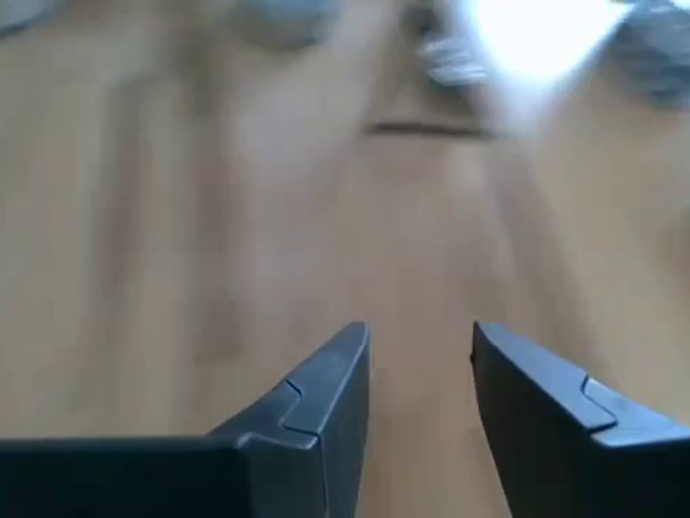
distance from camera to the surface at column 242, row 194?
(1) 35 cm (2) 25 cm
1
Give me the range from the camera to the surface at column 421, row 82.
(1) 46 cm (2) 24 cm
1
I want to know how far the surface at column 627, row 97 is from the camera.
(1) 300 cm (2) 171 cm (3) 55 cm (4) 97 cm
3
